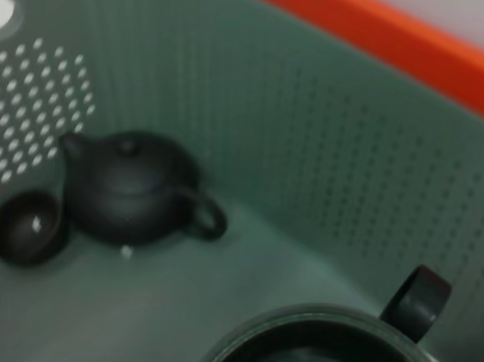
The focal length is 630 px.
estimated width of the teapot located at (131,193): 7.9 centimetres
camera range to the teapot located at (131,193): 36.8 centimetres
